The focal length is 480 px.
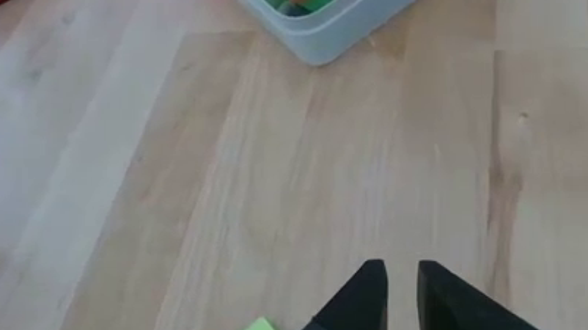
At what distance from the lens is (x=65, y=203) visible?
0.877 feet

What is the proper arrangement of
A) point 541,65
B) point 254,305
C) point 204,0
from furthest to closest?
point 204,0
point 541,65
point 254,305

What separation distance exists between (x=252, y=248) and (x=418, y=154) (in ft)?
0.289

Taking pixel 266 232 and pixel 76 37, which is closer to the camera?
pixel 266 232

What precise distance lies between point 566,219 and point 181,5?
27.0 cm

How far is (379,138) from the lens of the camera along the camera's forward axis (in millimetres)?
230

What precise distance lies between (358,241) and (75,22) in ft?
0.871

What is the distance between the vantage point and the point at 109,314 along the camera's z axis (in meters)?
0.222

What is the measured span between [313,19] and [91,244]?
0.511 ft

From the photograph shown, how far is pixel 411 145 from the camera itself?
0.223m

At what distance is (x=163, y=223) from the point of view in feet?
0.791

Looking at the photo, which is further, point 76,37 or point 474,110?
point 76,37

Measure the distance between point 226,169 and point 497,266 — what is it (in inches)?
5.48

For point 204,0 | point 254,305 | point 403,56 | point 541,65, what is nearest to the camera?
point 254,305

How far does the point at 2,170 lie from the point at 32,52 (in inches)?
3.82

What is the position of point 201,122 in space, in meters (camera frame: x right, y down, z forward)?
(-0.049, -0.023, 0.270)

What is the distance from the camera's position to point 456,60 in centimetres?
24.2

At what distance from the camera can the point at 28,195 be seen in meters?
0.278

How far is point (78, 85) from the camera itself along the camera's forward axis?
0.317 meters

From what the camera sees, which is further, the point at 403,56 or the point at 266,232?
the point at 403,56

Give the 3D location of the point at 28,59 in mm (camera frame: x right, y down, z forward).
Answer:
(-174, -69, 347)

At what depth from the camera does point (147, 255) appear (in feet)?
0.767

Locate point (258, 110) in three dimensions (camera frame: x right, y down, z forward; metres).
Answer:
(-0.018, -0.029, 0.263)
